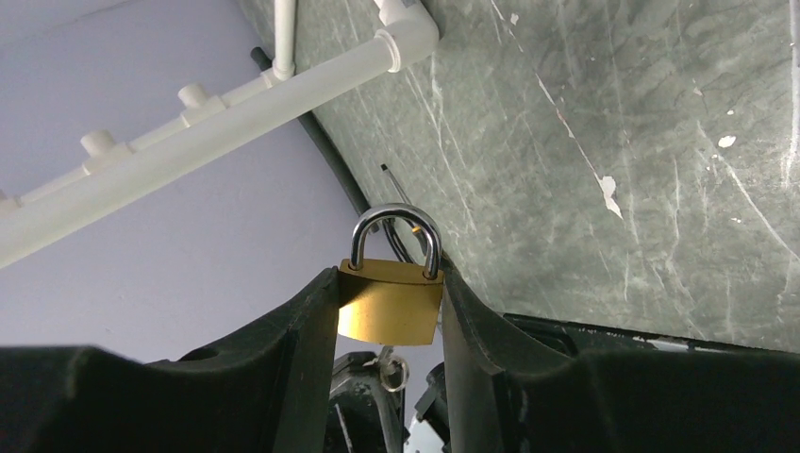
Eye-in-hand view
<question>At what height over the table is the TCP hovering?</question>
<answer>About 7.0 inches.</answer>
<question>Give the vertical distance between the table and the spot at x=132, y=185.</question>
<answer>About 9.7 inches.</answer>
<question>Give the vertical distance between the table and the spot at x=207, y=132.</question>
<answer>About 7.6 inches.</answer>
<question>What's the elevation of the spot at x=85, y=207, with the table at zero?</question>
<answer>About 10.8 inches.</answer>
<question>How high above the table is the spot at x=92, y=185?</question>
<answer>About 10.4 inches.</answer>
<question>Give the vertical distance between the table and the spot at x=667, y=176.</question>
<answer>About 0.0 inches.</answer>
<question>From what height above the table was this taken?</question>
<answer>About 8.4 inches.</answer>
